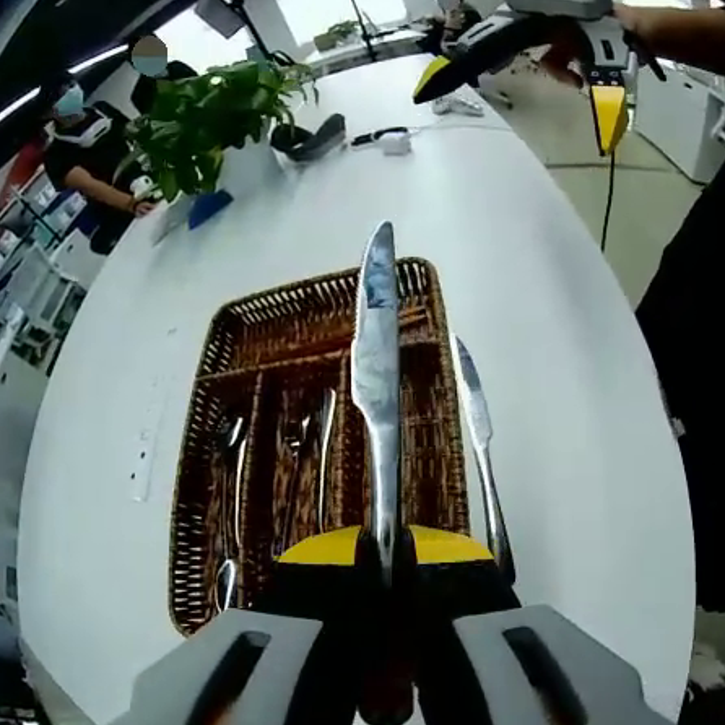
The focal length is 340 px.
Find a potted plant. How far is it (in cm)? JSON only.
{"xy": [205, 114], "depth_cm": 38.5}
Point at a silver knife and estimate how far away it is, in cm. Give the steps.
Location: (376, 340)
Opposite edges: (355, 404), (399, 403)
Apparent size = √((399 - 355)² + (404 - 403)²) = 44 px
Physical size ≈ 1.7 cm
Depth = focal length · physical size / apparent size = 340 · 1.7 / 44 = 13.1 cm
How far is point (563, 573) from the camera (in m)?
0.20
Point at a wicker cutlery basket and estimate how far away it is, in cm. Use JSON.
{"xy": [278, 342], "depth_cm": 37.3}
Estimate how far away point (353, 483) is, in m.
0.26
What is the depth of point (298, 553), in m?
0.09
